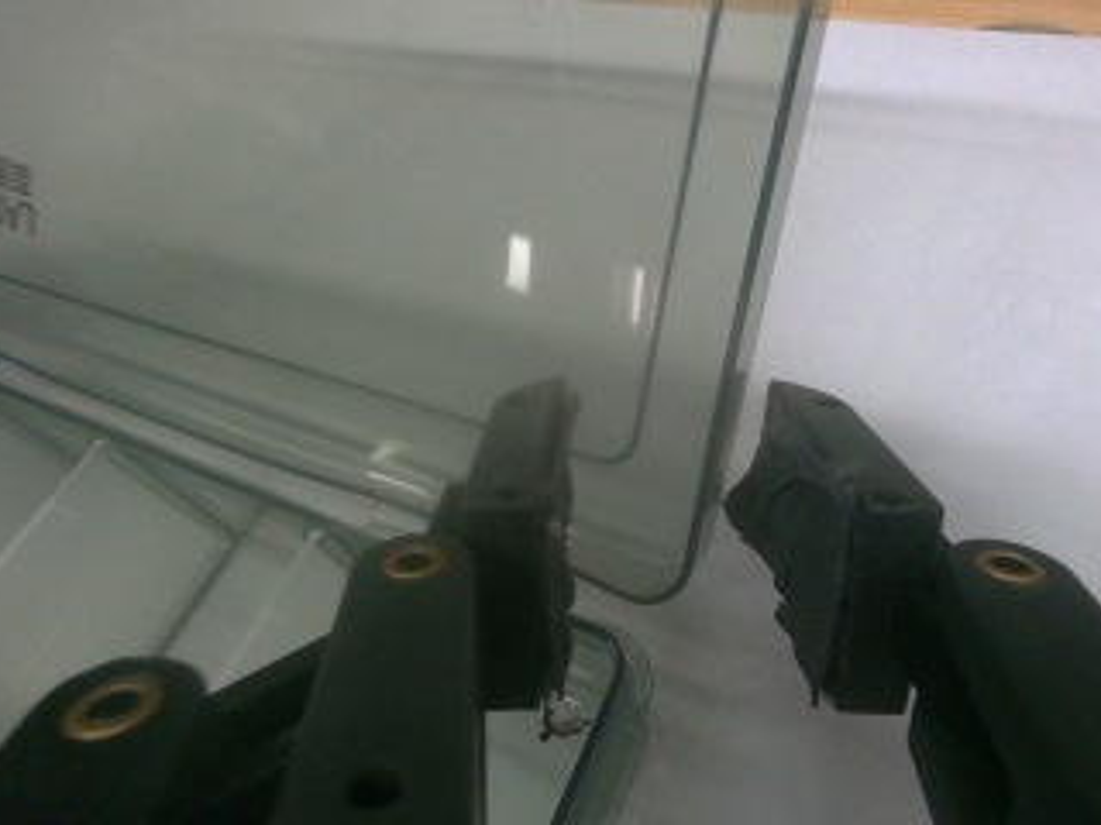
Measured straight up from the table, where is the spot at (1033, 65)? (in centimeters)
0.0 cm
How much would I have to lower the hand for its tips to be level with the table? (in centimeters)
3.3 cm
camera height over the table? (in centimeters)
13.1 cm
